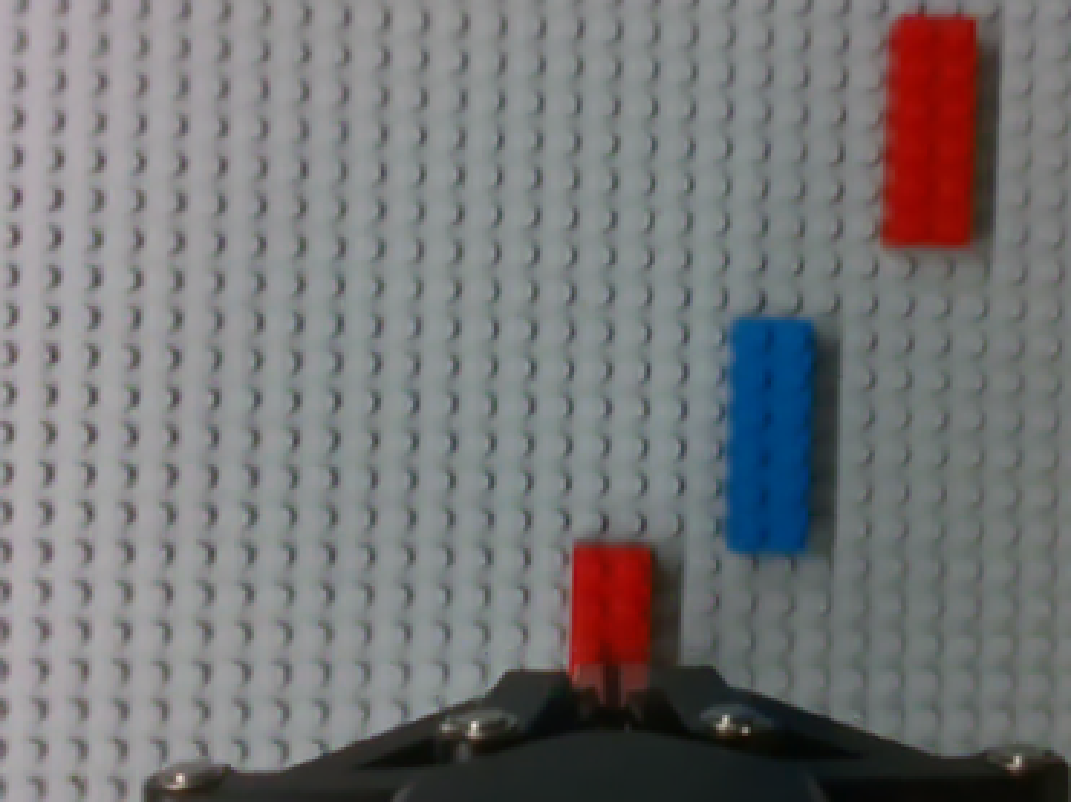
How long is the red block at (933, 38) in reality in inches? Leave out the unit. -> 1.8
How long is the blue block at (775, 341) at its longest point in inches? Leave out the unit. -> 1.8
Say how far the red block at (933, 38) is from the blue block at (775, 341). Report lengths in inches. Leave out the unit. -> 2.7
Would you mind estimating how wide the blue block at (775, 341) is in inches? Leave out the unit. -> 0.6
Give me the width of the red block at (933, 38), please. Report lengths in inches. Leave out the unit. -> 0.7
